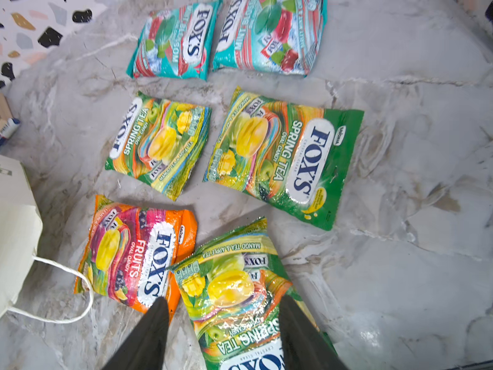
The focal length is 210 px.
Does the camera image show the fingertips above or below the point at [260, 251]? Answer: below
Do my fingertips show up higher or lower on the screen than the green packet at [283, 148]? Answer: lower
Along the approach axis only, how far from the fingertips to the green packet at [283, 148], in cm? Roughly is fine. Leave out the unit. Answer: 18
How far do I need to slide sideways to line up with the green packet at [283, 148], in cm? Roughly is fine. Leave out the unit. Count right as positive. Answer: 7
